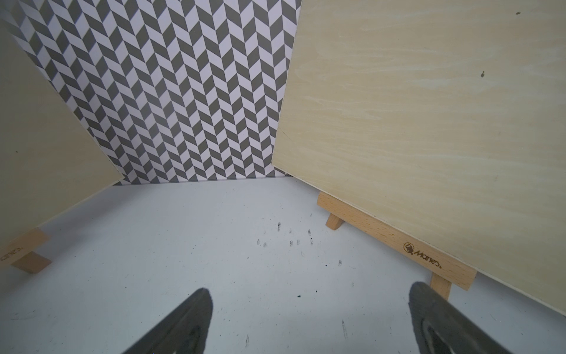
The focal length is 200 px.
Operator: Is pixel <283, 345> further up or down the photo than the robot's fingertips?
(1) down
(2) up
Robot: 1
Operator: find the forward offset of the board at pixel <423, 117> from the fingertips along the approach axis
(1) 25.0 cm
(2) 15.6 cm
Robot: 2
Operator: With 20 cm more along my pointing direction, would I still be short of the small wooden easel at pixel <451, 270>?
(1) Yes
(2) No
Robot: 2
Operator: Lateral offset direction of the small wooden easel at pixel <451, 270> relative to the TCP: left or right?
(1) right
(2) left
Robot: 1
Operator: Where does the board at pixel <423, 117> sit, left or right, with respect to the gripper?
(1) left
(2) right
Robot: 2
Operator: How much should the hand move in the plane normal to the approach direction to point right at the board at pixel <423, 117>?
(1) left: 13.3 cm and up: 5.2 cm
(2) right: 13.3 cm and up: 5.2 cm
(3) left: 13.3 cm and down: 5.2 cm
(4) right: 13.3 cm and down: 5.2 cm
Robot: 2
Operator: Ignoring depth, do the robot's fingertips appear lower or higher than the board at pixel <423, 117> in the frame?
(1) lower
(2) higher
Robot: 1
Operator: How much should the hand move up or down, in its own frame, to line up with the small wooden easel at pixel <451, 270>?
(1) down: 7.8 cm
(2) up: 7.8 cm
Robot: 1
